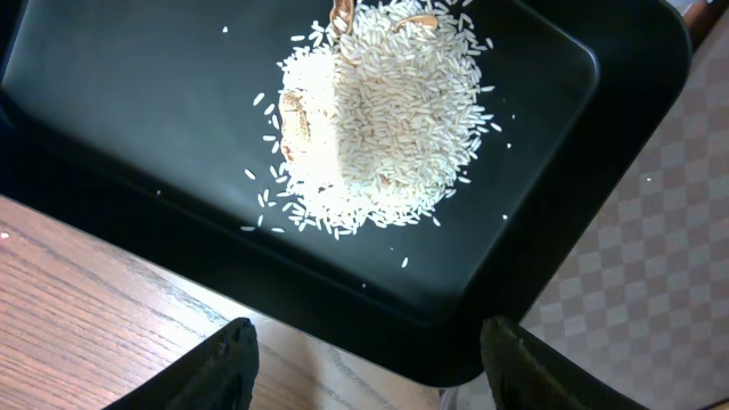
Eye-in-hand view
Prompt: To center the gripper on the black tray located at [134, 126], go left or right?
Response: left

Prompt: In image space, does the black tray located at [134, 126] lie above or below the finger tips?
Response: above

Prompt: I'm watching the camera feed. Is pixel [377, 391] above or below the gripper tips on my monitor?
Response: below

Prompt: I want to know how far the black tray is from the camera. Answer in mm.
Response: 176 mm

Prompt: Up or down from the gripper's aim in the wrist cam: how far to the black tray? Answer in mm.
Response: up: 29 mm

